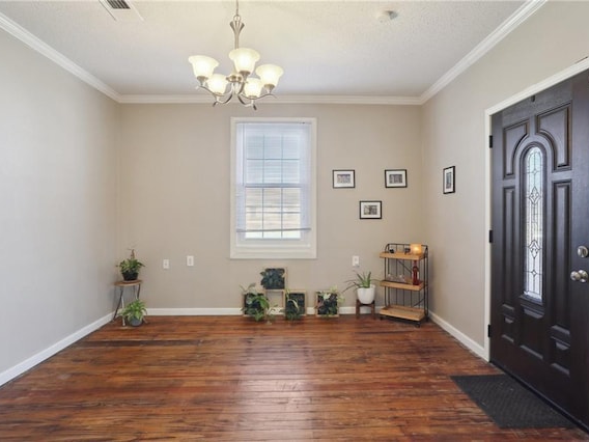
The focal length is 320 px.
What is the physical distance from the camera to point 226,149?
3.92 meters

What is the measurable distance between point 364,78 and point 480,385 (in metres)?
2.89

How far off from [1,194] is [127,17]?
5.05ft

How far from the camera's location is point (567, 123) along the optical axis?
6.04ft

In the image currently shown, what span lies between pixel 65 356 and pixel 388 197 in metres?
3.60

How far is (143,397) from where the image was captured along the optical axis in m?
2.20

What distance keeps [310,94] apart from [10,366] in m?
3.66

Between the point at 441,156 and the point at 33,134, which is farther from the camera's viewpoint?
the point at 441,156

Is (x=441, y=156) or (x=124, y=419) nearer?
(x=124, y=419)

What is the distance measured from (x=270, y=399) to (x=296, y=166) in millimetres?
2604

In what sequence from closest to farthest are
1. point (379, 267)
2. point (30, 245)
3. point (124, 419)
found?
point (124, 419), point (30, 245), point (379, 267)

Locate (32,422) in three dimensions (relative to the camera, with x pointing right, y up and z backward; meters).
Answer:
(-1.55, -1.20, -1.97)

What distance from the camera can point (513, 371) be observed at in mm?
2346

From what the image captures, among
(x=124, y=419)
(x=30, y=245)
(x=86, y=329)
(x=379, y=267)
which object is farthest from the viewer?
(x=379, y=267)

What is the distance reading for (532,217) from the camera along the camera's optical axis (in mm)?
2154

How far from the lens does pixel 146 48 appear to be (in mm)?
2749

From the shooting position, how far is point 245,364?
2.65 metres

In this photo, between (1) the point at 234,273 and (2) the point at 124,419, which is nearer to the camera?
(2) the point at 124,419

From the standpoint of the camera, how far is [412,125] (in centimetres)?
391

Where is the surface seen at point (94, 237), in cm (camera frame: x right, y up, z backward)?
(-209, -17, -347)

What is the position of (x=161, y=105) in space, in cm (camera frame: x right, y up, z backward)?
(-158, 138, -391)

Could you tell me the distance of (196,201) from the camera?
12.9 feet

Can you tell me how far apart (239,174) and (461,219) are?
250cm
